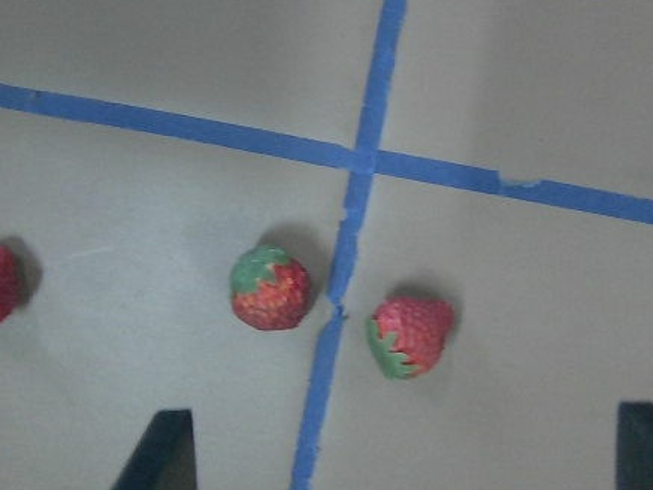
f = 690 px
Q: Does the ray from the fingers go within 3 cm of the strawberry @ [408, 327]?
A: yes
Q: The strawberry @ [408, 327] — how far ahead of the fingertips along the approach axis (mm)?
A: Approx. 102 mm.
